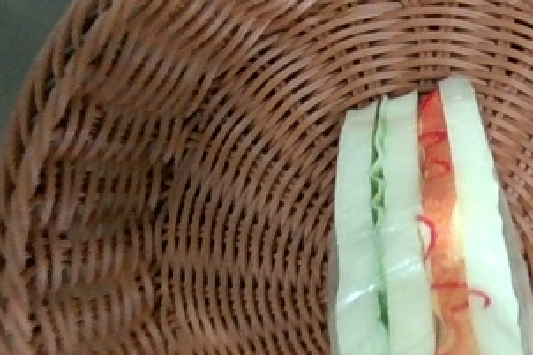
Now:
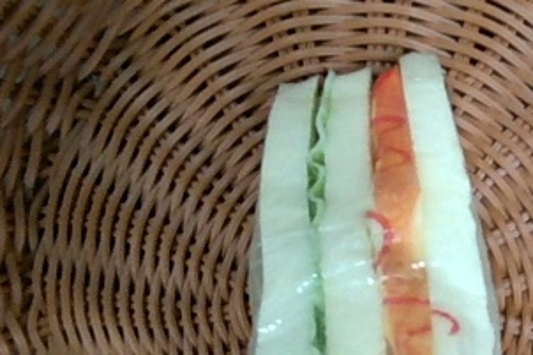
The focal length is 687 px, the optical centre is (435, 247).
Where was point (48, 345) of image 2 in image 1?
[177, 336]
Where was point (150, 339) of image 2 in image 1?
[260, 324]
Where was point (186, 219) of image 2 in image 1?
[282, 224]
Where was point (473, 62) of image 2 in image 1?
[508, 73]
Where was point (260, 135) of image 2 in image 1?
[336, 151]
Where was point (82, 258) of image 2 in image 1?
[200, 262]
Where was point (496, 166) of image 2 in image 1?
out of view
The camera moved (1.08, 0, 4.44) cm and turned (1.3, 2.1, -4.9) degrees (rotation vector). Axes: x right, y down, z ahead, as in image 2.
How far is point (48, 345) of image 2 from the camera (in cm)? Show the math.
Same point in image 1: (177, 336)
Lens distortion: small
Without the rotation = (177, 336) rotated by (-1.3, -2.1, 4.9) degrees = (140, 329)
Parallax in x = 140 - 48 = 92 px
Pixels from centre = 140 - 435 = -295 px
Depth = (focal length · move right - pixels from centre · move ahead) / parallax = (687 · 1.08 - (-295) · 4.44) / 92 = (741.96 - (-1309.8)) / 92 = 2051.76 / 92 = 22.3 cm
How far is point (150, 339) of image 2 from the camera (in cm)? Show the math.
Same point in image 1: (260, 324)
Lens distortion: small
Without the rotation = (260, 324) rotated by (-1.3, -2.1, 4.9) degrees = (226, 324)
Parallax in x = 226 - 150 = 76 px
Pixels from centre = 226 - 435 = -209 px
Depth = (focal length · move right - pixels from centre · move ahead) / parallax = (687 · 1.08 - (-209) · 4.44) / 76 = (741.96 - (-927.96)) / 76 = 1669.92 / 76 = 22.0 cm
